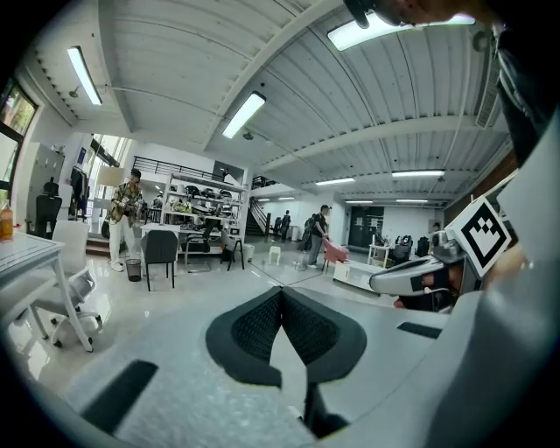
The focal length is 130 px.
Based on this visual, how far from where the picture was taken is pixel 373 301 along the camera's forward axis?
1714mm

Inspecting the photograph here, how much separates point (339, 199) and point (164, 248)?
19.912 feet

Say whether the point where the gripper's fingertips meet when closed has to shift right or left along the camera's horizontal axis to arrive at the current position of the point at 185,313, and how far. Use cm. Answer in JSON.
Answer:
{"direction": "left", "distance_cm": 98.9}

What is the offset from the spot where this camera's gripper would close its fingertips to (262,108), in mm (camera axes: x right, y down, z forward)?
(-300, -1907, 1668)

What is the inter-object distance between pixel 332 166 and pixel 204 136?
11.266 ft

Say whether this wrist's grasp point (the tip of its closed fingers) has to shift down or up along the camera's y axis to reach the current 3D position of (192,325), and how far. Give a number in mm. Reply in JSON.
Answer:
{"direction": "down", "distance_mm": 924}

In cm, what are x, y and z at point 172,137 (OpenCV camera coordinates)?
(-265.0, -207.9, 241.3)

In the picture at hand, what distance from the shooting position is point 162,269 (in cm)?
175.9

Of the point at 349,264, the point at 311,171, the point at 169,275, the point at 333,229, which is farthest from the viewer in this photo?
the point at 333,229

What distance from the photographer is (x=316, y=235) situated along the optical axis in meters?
3.361

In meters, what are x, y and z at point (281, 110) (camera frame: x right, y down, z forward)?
(0.024, -1.816, 1.791)

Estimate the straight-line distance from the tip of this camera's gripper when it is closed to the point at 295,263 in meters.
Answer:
3.574

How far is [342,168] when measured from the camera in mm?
3464

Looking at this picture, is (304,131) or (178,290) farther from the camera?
(304,131)

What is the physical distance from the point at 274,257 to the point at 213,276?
1871mm

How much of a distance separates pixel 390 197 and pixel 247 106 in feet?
19.202

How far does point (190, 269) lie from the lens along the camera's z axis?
83.26 inches

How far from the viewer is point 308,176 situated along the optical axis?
14.840ft

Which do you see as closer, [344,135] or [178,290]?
[178,290]

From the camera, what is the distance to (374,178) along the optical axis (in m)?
3.366

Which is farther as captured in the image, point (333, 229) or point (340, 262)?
point (333, 229)

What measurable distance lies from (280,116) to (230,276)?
2.964 meters

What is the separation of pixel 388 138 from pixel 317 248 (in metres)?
2.958

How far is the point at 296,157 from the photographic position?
300.7 cm

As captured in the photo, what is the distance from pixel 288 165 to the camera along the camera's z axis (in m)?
3.905

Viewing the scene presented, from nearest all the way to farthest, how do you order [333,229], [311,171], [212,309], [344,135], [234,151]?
[212,309] < [344,135] < [234,151] < [311,171] < [333,229]

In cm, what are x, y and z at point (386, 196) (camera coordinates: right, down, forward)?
(441.3, -104.2, 457.5)
